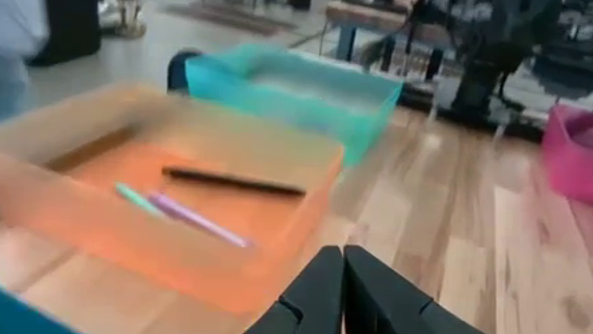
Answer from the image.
For my depth test, please say which of point (42, 277) and point (386, 142) is the farther object.

Point (386, 142)

Distance from camera to point (190, 181): does it exceed 70 centimetres?

Nope

How far do you reckon point (386, 142) is from point (190, 181)?

Around 28.8 centimetres

How far does the camera sit from point (279, 315)?

Around 6.8 centimetres

Along the viewing direction, how far away is point (538, 231)?

Around 44.6 centimetres

Straight-line distance, point (42, 277) to point (538, 231)?

Around 45.9 centimetres

